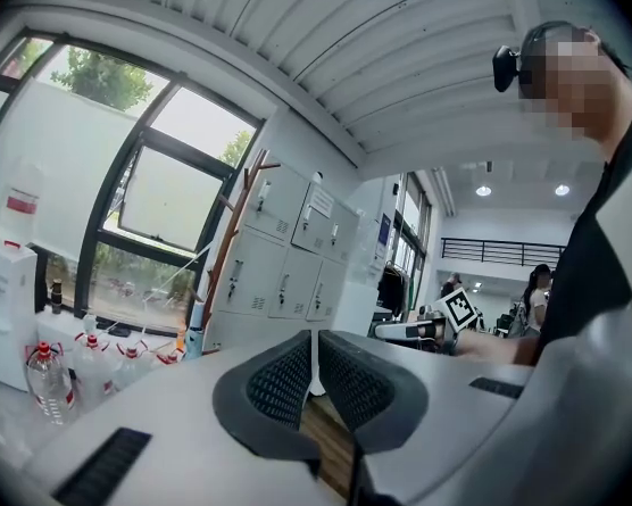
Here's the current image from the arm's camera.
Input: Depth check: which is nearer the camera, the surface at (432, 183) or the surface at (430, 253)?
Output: surface at (432, 183)
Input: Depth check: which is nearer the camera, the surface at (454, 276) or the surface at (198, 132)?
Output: surface at (198, 132)
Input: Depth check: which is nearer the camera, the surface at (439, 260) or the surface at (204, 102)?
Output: surface at (204, 102)
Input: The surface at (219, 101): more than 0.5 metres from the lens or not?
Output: Yes.
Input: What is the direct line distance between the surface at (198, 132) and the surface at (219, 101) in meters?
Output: 0.41
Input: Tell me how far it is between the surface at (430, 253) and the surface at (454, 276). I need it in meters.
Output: 2.93
